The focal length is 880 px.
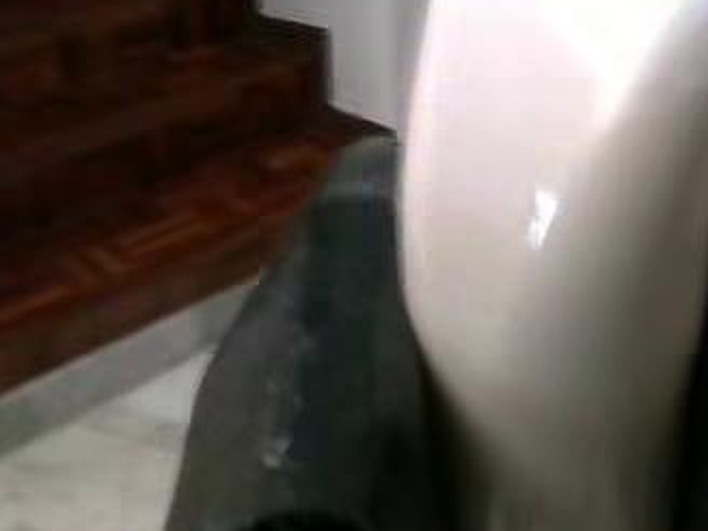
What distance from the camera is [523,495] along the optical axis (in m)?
0.06

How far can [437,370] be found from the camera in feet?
0.21

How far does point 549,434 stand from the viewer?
0.06 meters

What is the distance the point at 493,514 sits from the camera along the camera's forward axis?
6.6 cm

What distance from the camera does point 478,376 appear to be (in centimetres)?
6.1

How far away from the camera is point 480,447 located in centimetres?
6.3

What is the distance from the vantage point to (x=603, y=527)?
65 mm
